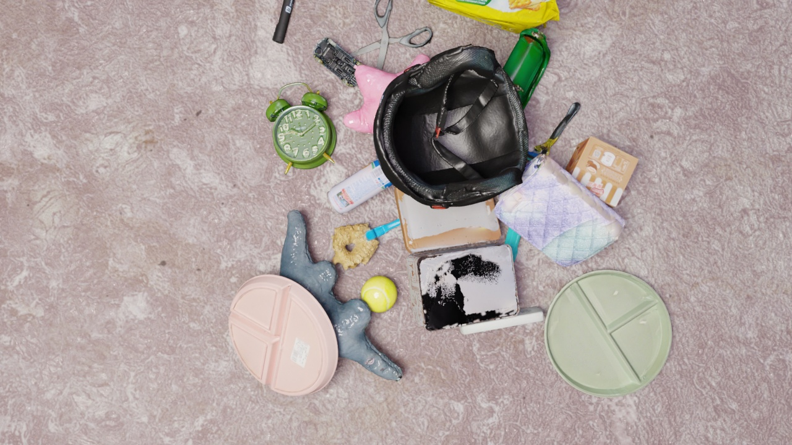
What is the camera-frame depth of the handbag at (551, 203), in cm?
97.3
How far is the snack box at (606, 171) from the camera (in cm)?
100.8
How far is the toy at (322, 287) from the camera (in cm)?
100.4
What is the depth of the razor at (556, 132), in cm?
103.9
